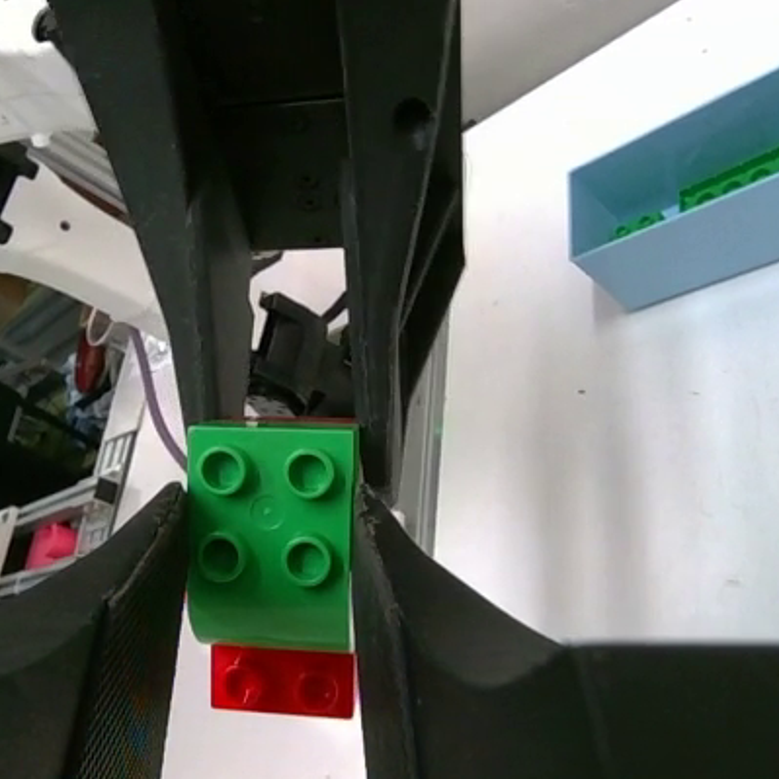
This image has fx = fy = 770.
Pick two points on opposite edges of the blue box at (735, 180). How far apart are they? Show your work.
Physical span ~ 9.8 cm
Endpoints: (705, 106), (770, 263)
Span in pixels = sqrt((770 - 705)**2 + (263 - 106)**2) = 170 px
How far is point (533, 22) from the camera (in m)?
0.675
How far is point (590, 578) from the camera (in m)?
0.454
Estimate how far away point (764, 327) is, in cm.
43.2
